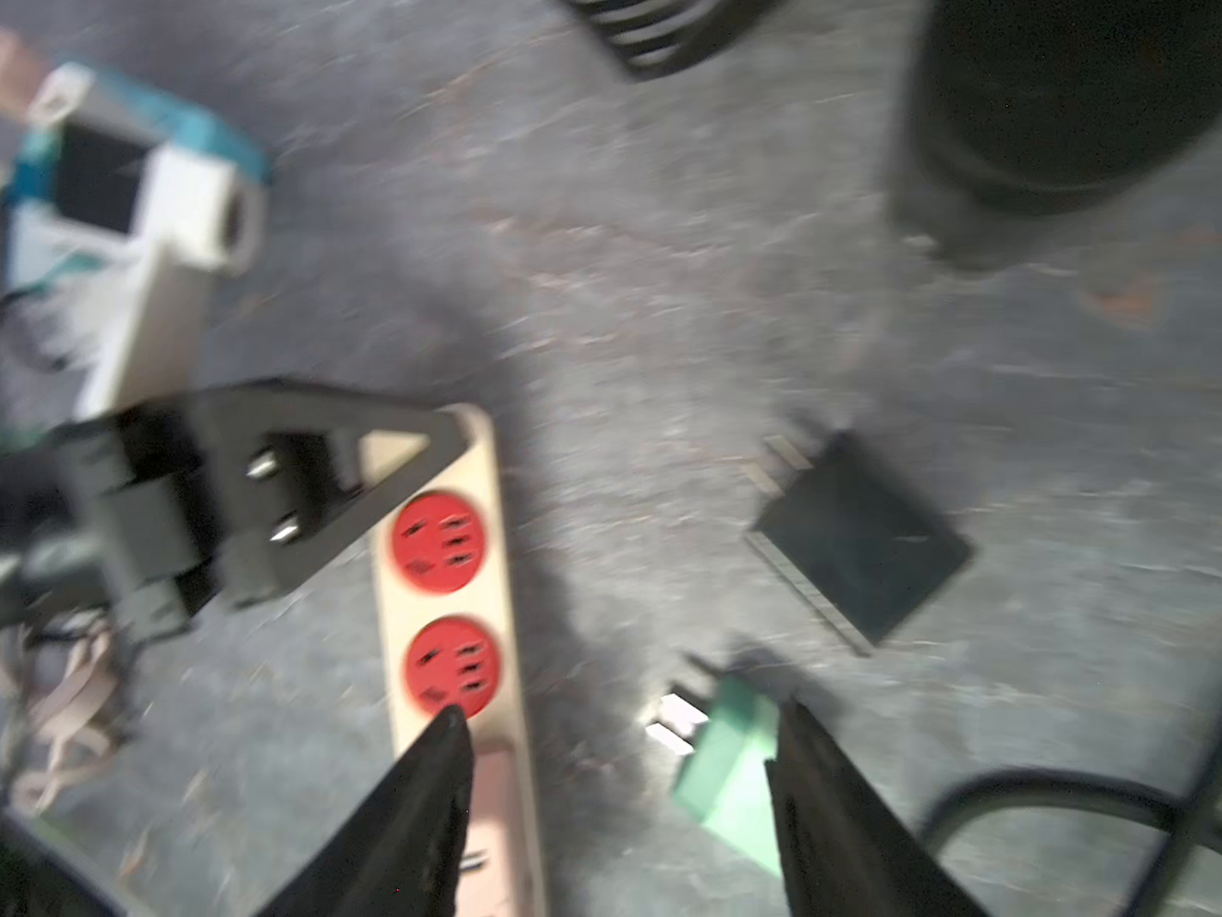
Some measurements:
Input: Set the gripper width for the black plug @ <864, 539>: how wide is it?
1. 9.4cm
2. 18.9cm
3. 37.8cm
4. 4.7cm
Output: 4.
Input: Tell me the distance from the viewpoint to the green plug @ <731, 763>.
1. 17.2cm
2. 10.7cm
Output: 1.
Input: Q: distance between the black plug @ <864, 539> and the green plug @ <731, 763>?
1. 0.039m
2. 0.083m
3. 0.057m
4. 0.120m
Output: 2.
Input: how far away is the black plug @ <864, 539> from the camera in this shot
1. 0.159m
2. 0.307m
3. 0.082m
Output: 1.
